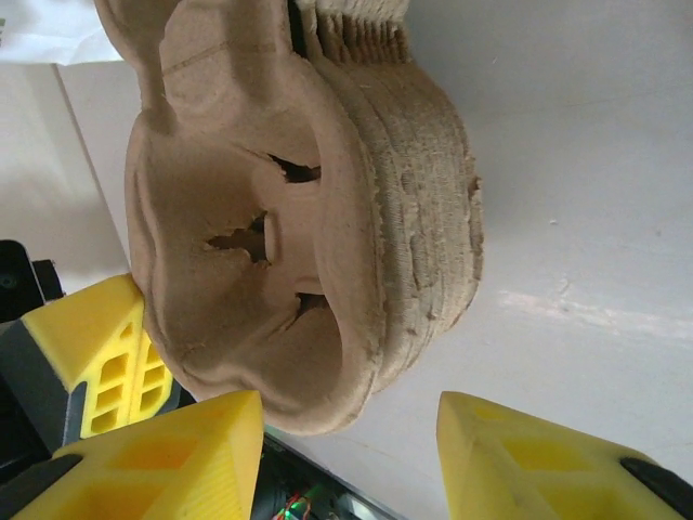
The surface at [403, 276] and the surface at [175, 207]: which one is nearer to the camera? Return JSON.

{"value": "surface at [403, 276]"}

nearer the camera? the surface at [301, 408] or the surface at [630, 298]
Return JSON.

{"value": "surface at [301, 408]"}

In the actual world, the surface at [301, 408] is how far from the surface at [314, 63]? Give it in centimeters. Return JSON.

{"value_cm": 8.7}

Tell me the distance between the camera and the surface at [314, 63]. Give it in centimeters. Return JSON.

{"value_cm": 10.3}

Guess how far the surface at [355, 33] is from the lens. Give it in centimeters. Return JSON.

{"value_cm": 11.5}

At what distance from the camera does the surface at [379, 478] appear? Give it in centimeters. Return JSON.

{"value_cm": 31.1}

